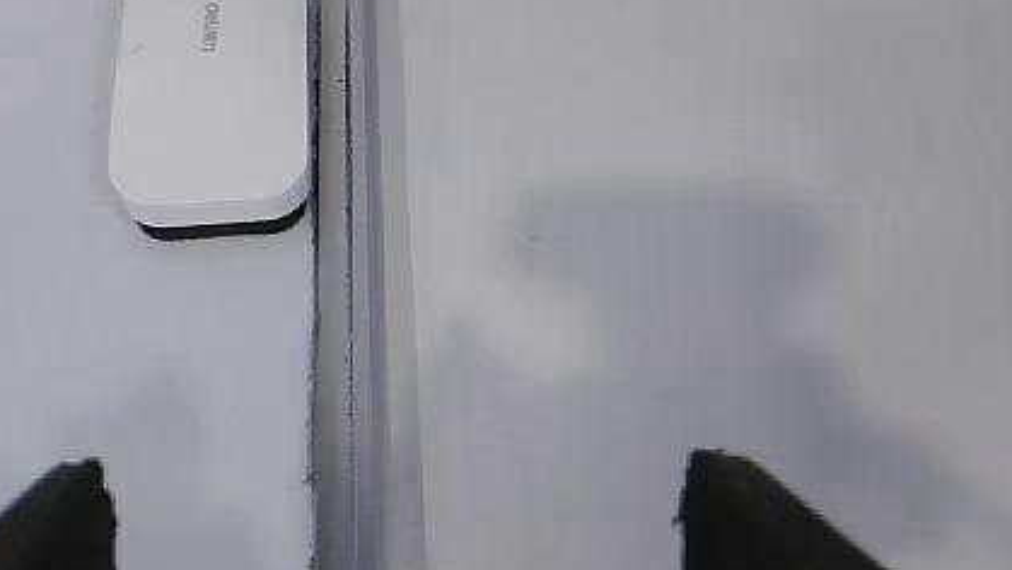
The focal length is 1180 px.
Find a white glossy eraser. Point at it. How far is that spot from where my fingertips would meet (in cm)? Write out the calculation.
Where the fingertips would meet: at (393, 533), depth ~ 12.1 cm
White glossy eraser: at (208, 121), depth ~ 38.3 cm
Ahead = object depth - fingertip depth = 38.3 - 12.1 = 26.2 cm
Right of the fingertips ~ -6.2 cm
Down from the fingertips ~ -7.8 cm
Straight-line distance = sqrt(ahead**2 + right**2 + down**2) = sqrt(26.2**2 + (-6.2)**2 + (-7.8)**2) = 28.0 cm
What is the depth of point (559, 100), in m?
0.421
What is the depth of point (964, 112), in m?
0.412
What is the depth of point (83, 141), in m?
0.410
